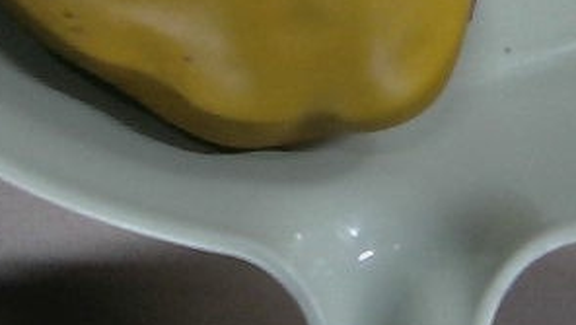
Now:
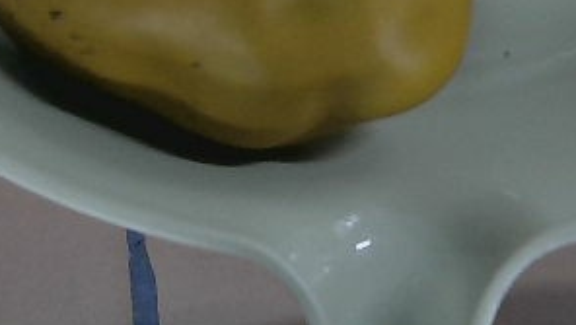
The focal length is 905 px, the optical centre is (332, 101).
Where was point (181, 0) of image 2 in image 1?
moved
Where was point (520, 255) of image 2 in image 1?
moved
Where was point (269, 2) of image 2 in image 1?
moved
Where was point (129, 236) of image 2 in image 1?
out of view
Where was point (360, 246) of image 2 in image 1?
moved
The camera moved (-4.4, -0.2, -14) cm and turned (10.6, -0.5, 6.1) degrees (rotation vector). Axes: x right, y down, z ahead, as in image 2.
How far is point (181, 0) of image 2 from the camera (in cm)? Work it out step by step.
Same point in image 1: it moved, so can't triangulate
Depth ≈ 14.2 cm
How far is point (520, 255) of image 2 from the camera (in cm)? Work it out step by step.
Same point in image 1: it moved, so can't triangulate
Depth ≈ 14.7 cm
